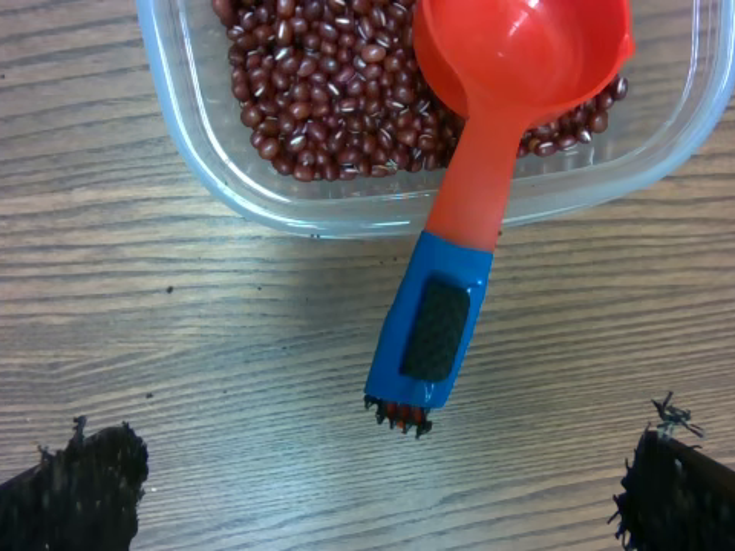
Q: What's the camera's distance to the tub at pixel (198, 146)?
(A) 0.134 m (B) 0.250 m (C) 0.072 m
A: A
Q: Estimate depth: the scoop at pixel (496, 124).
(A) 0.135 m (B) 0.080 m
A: A
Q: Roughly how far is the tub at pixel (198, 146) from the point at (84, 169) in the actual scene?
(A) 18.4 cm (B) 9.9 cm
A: B
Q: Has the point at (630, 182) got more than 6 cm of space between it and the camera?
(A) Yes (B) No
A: A
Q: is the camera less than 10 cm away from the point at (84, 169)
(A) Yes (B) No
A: B
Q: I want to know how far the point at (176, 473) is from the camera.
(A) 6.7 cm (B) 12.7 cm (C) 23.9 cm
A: C
